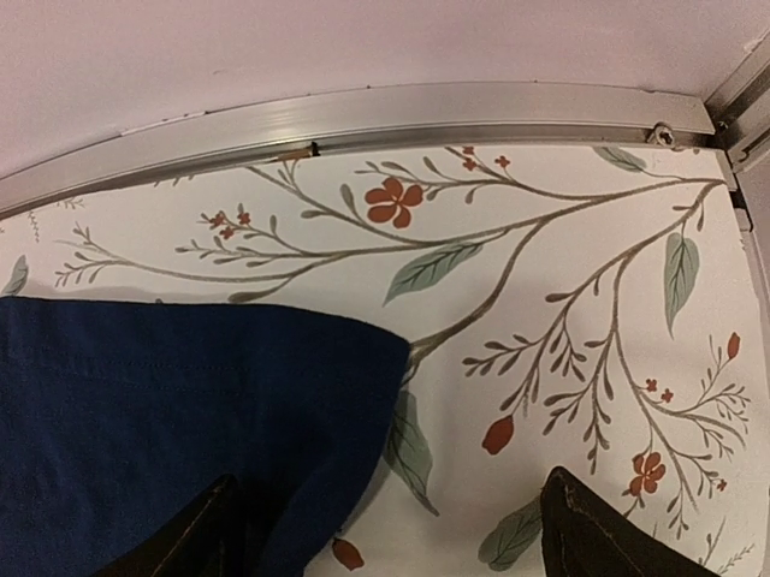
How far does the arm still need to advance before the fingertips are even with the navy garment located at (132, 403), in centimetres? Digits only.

1.7

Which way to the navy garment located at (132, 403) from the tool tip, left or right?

left

